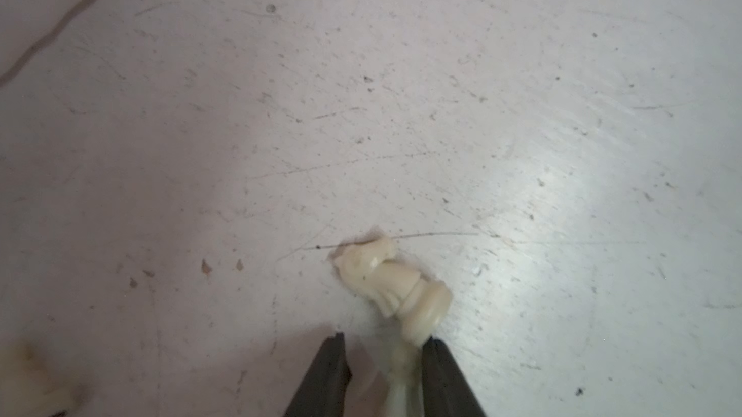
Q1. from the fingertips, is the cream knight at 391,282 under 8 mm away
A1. No

